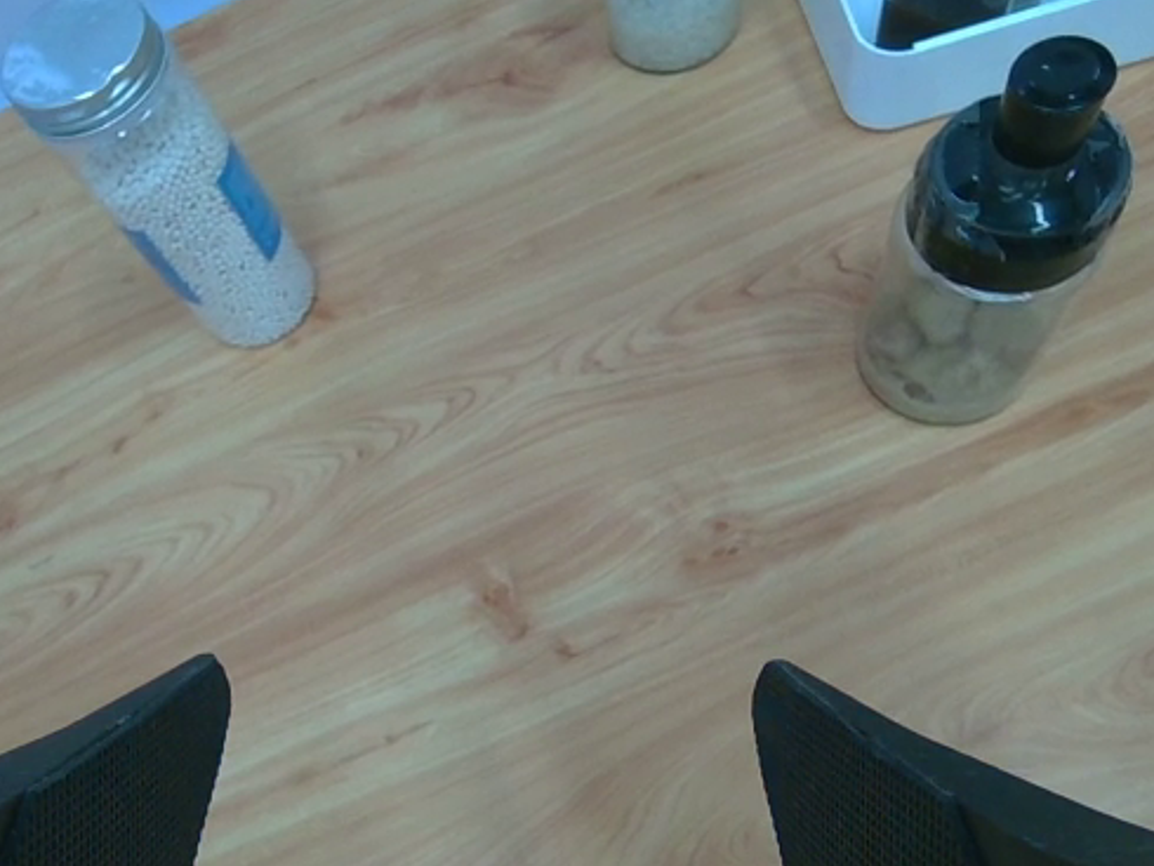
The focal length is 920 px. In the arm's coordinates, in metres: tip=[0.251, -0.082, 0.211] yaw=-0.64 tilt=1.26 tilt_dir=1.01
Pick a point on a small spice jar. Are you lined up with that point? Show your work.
Small spice jar: at (665, 27)
Spot straight below the gripper: (626, 822)
Gap right in the image ≈ 0.038 m
Gap up in the image ≈ 0.354 m
Image right, in the arm's axes = (cos(yaw), sin(yaw)) = (cos(-0.64), sin(-0.64)) = (0.802, -0.597)
Image up, in the arm's axes = (-sin(yaw), cos(yaw)) = (0.597, 0.802)
Move = gap right · image right + gap up · image up = 0.038 · (0.802, -0.597) + 0.354 · (0.597, 0.802) = (0.242, 0.261) m
Target = tip + move = (0.251, -0.082) + (0.242, 0.261) = (0.493, 0.179) m
Distance to move = √(0.242² + 0.261²) = 0.356 m
Lined up (within 0.02 m)? 0.356 ≥ 0.02, so no
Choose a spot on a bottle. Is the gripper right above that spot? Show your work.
Bottle: at (1016, 196)
Spot straight below the gripper: (626, 822)
Gap right in the image ≈ 0.130 m
Gap up in the image ≈ 0.157 m
Image right, in the arm's axes = (cos(yaw), sin(yaw)) = (cos(-0.64), sin(-0.64)) = (0.802, -0.597)
Image up, in the arm's axes = (-sin(yaw), cos(yaw)) = (0.597, 0.802)
Move = gap right · image right + gap up · image up = 0.130 · (0.802, -0.597) + 0.157 · (0.597, 0.802) = (0.198, 0.048) m
Target = tip + move = (0.251, -0.082) + (0.198, 0.048) = (0.449, -0.034) m
Distance to move = √(0.198² + 0.048²) = 0.204 m
Lined up (within 0.02 m)? 0.204 ≥ 0.02, so no
